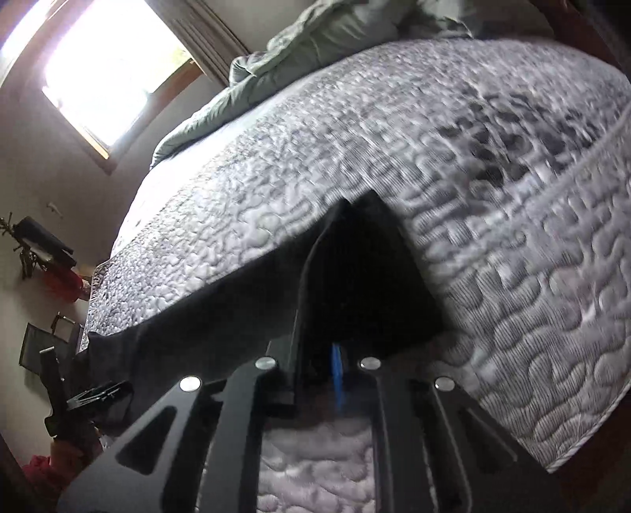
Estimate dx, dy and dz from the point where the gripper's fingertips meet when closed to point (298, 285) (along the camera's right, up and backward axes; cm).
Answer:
(-1.5, 1.8, -4.4)

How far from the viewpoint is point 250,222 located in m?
0.253

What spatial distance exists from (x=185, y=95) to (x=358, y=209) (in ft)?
6.921

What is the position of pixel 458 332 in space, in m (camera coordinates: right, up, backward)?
(0.078, -0.040, -0.114)

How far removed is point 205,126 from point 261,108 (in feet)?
1.398

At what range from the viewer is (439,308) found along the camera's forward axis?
0.413ft

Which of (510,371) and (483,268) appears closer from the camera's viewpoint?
(510,371)

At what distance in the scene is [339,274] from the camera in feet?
0.472

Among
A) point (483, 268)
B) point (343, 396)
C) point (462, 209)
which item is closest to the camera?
point (343, 396)

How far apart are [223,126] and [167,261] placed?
31.11 inches

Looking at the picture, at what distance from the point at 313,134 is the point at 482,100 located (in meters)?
0.219

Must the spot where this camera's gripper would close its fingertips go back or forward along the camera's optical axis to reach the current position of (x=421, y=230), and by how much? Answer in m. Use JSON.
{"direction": "forward", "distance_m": 0.025}

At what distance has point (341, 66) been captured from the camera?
456 millimetres

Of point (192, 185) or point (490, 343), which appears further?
point (192, 185)

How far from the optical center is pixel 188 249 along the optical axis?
1.019 ft

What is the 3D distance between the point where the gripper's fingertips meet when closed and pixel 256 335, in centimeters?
6.9

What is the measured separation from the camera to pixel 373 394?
0.067 metres

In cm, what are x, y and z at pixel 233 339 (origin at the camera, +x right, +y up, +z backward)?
(-6.9, -6.6, -18.4)

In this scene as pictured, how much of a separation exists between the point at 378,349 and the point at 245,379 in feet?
0.273

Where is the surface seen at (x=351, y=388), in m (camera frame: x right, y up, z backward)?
(0.012, -0.044, -0.074)

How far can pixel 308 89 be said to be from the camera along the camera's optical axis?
45.7cm

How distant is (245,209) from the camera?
0.896 feet

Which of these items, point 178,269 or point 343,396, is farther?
point 178,269

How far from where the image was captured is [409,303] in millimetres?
131

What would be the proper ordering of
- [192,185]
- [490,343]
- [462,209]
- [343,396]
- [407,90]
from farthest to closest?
[192,185] → [407,90] → [462,209] → [490,343] → [343,396]

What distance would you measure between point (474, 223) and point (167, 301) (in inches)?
13.54

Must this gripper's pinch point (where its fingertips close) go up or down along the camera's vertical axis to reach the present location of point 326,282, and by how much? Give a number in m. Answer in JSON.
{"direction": "up", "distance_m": 0.023}
